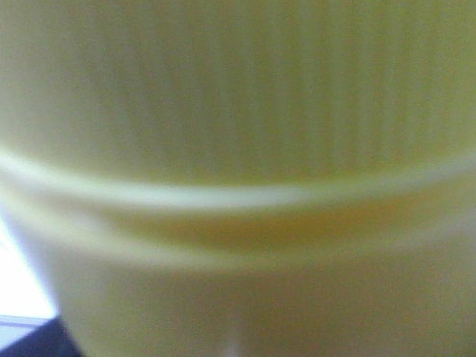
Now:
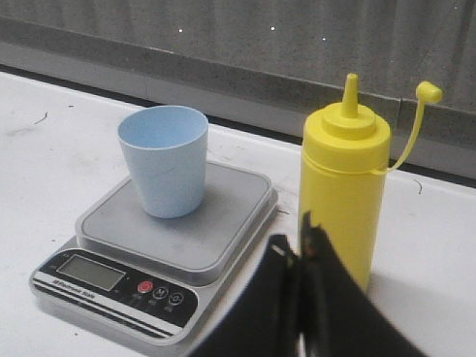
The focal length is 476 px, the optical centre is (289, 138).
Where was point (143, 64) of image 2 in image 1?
out of view
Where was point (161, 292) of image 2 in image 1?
out of view
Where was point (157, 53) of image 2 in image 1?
out of view
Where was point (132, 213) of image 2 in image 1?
out of view
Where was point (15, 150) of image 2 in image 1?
out of view
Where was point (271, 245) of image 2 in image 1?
on the gripper
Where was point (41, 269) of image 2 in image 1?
out of view
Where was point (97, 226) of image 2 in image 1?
out of view
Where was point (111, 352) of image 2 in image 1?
out of view
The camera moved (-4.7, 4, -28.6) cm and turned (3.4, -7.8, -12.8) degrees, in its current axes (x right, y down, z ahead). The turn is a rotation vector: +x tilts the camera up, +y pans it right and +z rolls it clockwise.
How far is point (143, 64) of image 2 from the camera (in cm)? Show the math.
Same point in image 1: out of view, so can't triangulate
Estimated depth ≈ 65.8 cm
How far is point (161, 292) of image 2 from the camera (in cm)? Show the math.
Same point in image 1: out of view, so can't triangulate
Estimated depth ≈ 37.9 cm
